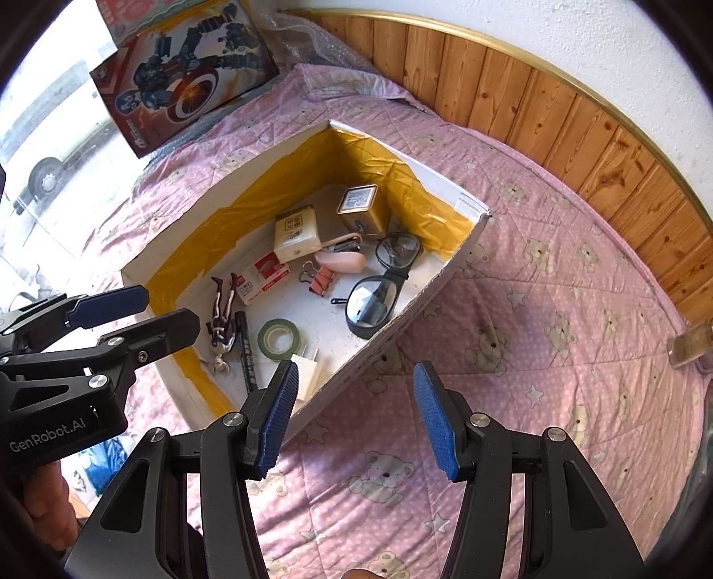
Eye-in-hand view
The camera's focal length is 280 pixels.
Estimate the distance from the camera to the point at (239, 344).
11in
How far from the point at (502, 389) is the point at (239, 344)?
12in
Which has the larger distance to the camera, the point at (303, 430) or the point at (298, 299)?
the point at (298, 299)
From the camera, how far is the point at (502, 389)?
11in
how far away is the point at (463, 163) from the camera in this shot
17in
